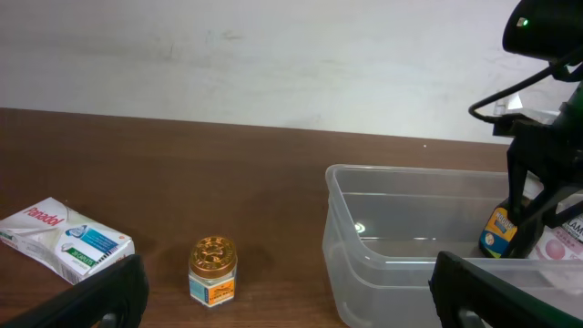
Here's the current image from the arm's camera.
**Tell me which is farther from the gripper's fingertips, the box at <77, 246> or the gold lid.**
The box

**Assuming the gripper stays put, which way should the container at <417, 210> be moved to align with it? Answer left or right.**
Left

